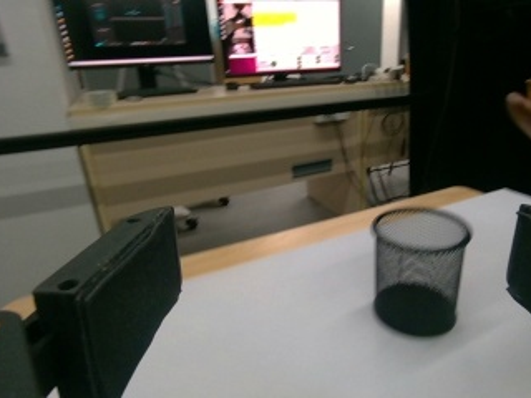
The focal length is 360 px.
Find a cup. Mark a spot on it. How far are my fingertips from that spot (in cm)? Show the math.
Where the fingertips would meet: at (335, 222), depth ≈ 11.4 cm
Cup: at (422, 236), depth ≈ 36.8 cm
Forward = object depth - fingertip depth = 36.8 - 11.4 = 25.4 cm
Right of the fingertips ≈ 11.1 cm
Down from the fingertips ≈ 3.1 cm
Total distance = √(forward² + right² + down²) = √(25.4² + 11.1² + 3.1²) = 27.9 cm
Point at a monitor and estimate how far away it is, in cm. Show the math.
Position in the image: (281, 33)
Edges: (221, 39), (341, 39)
Apparent size = 341 - 221 = 120 px
Physical size ≈ 60.6 cm
Depth = focal length · physical size / apparent size = 360 · 60.6 / 120 = 181.8 cm
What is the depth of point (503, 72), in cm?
142.1
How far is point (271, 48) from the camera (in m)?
1.761
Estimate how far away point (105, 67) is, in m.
1.558
